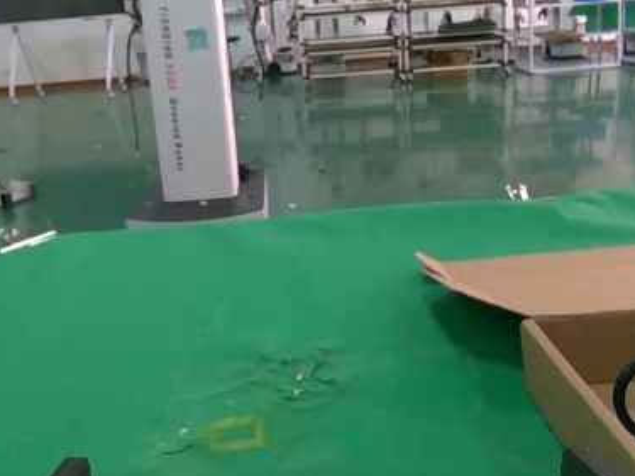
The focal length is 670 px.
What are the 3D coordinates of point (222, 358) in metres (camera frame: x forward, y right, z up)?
(0.580, -0.083, -0.103)

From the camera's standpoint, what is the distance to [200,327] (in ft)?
2.059

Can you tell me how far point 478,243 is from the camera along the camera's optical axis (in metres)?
0.782

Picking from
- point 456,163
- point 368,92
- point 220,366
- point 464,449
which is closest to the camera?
point 464,449

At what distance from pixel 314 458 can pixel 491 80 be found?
5.520 metres

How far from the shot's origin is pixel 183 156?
2680 millimetres

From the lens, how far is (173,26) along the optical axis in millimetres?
2499

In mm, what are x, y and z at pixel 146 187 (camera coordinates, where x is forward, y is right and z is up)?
(3881, -1016, 302)

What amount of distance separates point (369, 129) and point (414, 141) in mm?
400

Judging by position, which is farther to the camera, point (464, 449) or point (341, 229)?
point (341, 229)

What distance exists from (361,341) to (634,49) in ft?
20.571

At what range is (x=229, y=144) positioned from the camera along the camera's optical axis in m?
2.712

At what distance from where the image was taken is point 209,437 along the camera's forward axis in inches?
18.96

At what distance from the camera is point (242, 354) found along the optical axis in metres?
0.582

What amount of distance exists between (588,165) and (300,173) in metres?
1.541

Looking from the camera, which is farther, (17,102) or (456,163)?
(17,102)

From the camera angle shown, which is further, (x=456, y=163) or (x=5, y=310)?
(x=456, y=163)

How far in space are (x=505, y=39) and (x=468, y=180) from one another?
2925 mm

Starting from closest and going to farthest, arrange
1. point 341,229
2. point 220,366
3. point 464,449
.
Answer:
point 464,449, point 220,366, point 341,229

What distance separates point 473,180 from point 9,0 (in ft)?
16.890

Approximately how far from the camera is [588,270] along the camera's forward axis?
673 millimetres

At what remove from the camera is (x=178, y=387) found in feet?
1.780

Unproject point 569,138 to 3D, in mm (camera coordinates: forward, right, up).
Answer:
(4066, 1516, 607)
